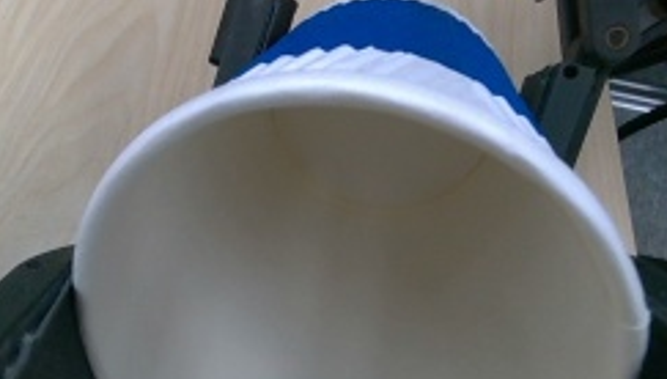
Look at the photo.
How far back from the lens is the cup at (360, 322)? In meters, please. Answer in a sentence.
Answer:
Measured from the camera, the cup at (360, 322) is 0.115 meters away.
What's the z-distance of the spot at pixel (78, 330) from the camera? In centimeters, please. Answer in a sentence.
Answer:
The spot at pixel (78, 330) has a depth from the camera of 8.0 centimeters.
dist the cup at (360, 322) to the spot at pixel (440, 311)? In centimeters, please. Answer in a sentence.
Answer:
The cup at (360, 322) and the spot at pixel (440, 311) sit about 1.5 centimeters from each other.
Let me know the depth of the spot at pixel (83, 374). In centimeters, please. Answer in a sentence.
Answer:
Relative to the camera, the spot at pixel (83, 374) sits at a depth of 8.1 centimeters.
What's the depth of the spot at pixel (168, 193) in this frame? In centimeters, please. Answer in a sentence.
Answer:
The distance between the lens and the spot at pixel (168, 193) is 9.0 centimeters.
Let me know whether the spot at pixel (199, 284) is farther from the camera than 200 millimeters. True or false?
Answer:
False
